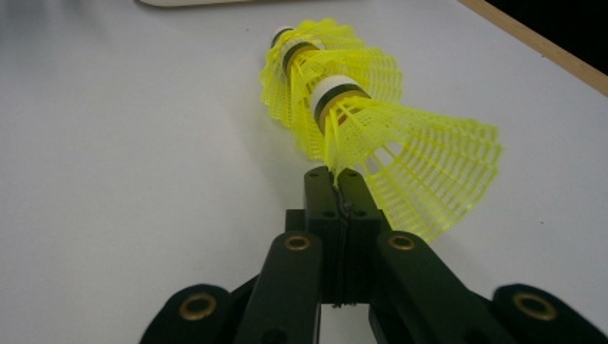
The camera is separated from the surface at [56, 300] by 4.7 inches.
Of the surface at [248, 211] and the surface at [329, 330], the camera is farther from the surface at [248, 211].
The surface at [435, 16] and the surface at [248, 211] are 11.7 inches apart.
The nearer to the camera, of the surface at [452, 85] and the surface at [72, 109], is the surface at [72, 109].
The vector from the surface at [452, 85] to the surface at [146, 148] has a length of 8.9 inches.
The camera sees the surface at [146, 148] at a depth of 6.6 inches.
